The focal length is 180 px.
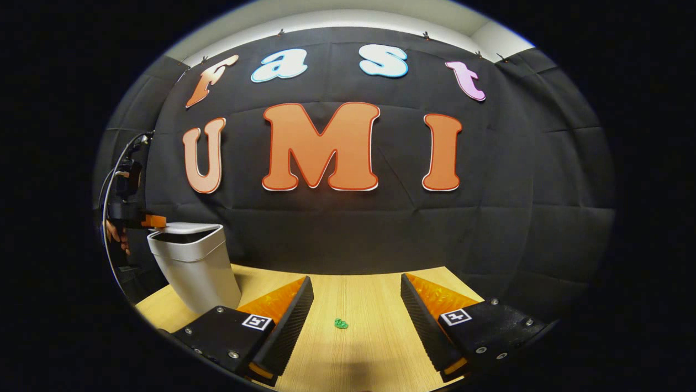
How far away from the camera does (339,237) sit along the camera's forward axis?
1.907 feet

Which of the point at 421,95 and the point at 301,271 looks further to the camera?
the point at 301,271

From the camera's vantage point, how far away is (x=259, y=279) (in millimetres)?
546

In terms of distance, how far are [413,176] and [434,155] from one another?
0.375 ft

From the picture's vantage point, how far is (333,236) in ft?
1.90

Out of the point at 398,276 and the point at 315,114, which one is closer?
the point at 315,114

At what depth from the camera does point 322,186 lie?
1.765 feet

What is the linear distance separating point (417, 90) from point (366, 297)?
840mm

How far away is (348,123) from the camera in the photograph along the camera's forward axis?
0.51 metres

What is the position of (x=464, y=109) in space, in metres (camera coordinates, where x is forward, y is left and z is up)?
(0.515, -0.461, 0.394)

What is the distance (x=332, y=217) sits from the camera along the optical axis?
1.845ft

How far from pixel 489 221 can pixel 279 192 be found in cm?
82.1

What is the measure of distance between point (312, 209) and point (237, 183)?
0.960ft

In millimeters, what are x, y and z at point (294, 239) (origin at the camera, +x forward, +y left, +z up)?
(579, 185, -171)

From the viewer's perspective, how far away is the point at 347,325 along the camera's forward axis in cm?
35.0

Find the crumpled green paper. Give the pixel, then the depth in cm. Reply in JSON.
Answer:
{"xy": [341, 323], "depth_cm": 35.5}

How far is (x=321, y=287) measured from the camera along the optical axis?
1.798ft
